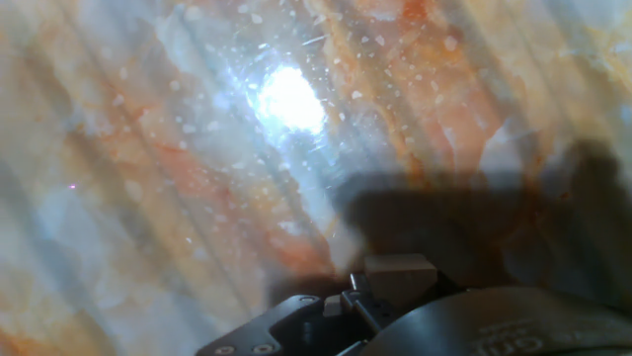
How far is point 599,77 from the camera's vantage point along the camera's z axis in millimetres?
216

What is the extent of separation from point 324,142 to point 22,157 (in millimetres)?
144

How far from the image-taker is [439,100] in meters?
0.215

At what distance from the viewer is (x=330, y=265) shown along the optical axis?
0.220 meters

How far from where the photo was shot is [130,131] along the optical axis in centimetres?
21.4

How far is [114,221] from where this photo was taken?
8.52 inches

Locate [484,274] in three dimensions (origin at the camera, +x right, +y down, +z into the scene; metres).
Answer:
(0.080, 0.047, 0.222)

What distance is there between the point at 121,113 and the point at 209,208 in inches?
2.40

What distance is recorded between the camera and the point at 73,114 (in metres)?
0.213

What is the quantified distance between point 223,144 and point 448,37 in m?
0.119

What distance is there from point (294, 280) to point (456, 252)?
0.266ft

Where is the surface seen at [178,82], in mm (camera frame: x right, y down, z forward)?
(-69, -46, 213)

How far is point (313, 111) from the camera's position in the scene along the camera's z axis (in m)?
0.215

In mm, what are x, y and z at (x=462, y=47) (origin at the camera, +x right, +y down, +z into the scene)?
(67, -63, 214)

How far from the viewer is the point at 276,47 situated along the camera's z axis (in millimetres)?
213

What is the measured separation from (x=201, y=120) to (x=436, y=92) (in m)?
0.114

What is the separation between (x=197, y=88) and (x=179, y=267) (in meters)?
0.087

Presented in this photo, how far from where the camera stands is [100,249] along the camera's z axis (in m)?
0.217
